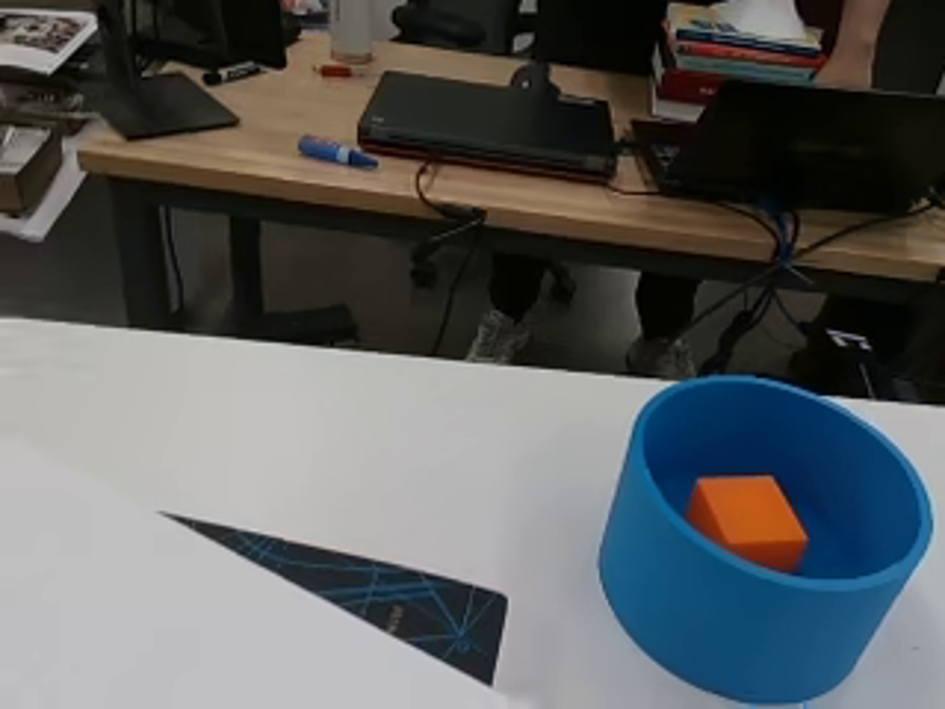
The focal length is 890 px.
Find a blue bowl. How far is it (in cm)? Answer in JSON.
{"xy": [736, 607], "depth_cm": 46.2}
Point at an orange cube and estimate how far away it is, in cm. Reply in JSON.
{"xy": [751, 521], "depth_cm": 52.6}
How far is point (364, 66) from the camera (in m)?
1.52
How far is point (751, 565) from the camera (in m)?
0.45
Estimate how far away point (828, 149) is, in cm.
117.1
